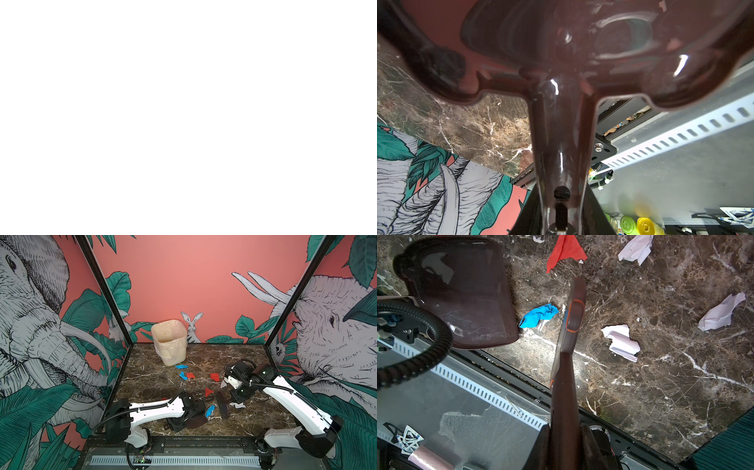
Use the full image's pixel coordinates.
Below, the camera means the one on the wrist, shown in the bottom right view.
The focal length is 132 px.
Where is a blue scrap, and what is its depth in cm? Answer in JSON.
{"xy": [538, 315], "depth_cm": 27.1}
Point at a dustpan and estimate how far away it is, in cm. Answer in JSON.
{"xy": [464, 296], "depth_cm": 23.5}
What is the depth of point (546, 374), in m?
0.319
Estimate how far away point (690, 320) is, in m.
0.251
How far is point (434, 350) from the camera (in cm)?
8.3
